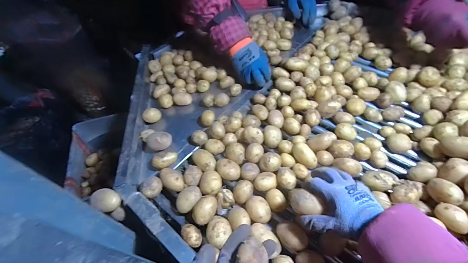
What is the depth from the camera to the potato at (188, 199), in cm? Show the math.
Edge pixels: (197, 186), (178, 211)
Physical span across the view ≈ 6.3 cm
Apparent span = √((197 - 178)² + (211 - 186)²) = 31 px
Focal length ≈ 230 px
Distance = focal length × physical span / apparent span = 230 × 6.3 / 31 = 46.7 cm
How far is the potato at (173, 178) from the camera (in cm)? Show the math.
Edge pixels: (160, 179), (183, 179)
Physical span across the view ≈ 4.9 cm
Apparent span = 183 - 160 = 23 px
Distance = focal length × physical span / apparent span = 230 × 4.9 / 23 = 49.0 cm
